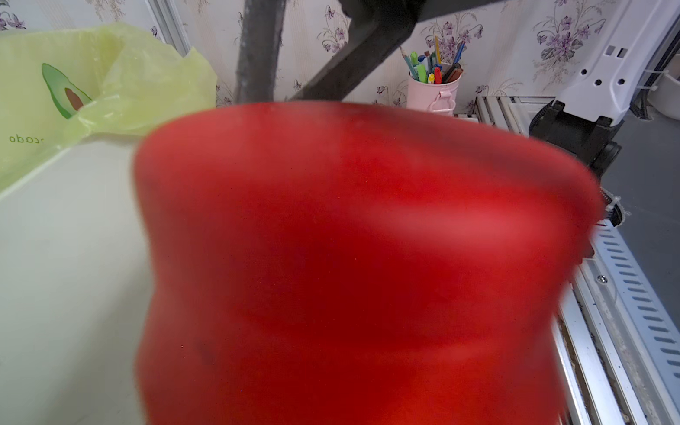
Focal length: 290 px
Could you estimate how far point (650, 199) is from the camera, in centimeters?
Around 44.8 centimeters
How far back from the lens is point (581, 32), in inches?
Around 22.7 inches
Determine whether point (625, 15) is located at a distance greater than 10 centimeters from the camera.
Yes
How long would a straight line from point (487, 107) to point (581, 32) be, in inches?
Around 8.2 inches
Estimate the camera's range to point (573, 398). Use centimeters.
Around 30.5 centimeters
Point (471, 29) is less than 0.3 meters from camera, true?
No
